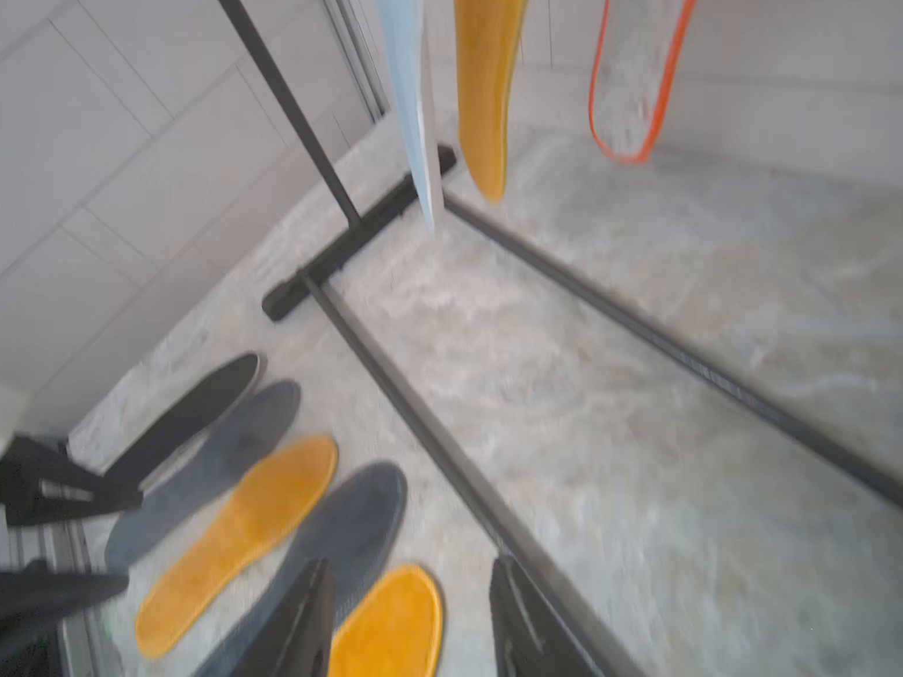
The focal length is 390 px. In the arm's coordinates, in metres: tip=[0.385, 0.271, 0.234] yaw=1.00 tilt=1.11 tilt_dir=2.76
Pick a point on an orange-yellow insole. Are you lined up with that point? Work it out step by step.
Orange-yellow insole: at (283, 484)
Going straight down, the gripper lands at: (523, 619)
Gap right in the image ≈ -0.216 m
Gap up in the image ≈ 0.105 m
Image right, in the arm's axes = (cos(yaw), sin(yaw)) = (cos(1.00), sin(1.00)) = (0.540, 0.841)
Image up, in the arm's axes = (-sin(yaw), cos(yaw)) = (-0.841, 0.540)
Move = gap right * image right + gap up * image up = -0.216 * (0.540, 0.841) + 0.105 * (-0.841, 0.540) = (-0.205, -0.125) m
Goal = tip + move = (0.385, 0.271) + (-0.205, -0.125) = (0.180, 0.146) m
Distance to move = sqrt((-0.205)^2 + (-0.125)^2) = 0.240 m
Lined up (within 0.02 m)? 0.240 >= 0.02, so no
